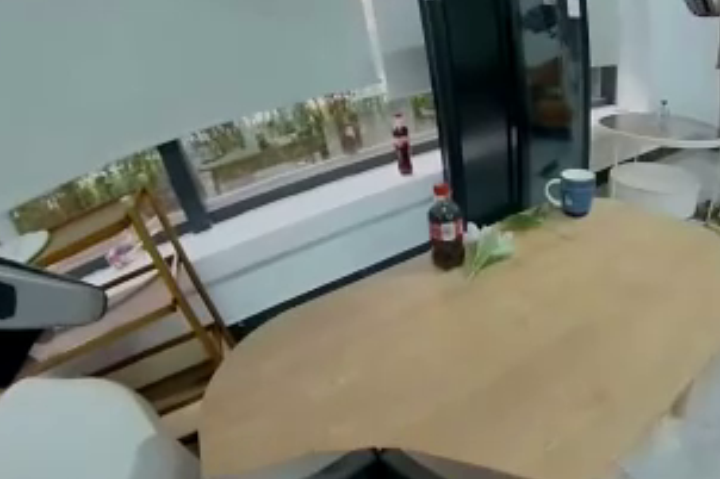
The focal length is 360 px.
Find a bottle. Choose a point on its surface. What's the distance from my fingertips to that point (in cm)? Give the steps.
Where the fingertips would meet: pixel (363, 440), depth ≈ 10.7 cm
Bottle: pixel (447, 227), depth ≈ 59.6 cm
Ahead = object depth − fingertip depth = 59.6 − 10.7 = 48.9 cm
Right of the fingertips ≈ 10.8 cm
Down from the fingertips ≈ -12.5 cm
Distance = √(ahead² + right² + down²) = √(48.9² + 10.8² + (-12.5)²) = 51.6 cm
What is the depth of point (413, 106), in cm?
150.2
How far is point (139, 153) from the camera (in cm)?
107.2
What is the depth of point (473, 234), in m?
0.666
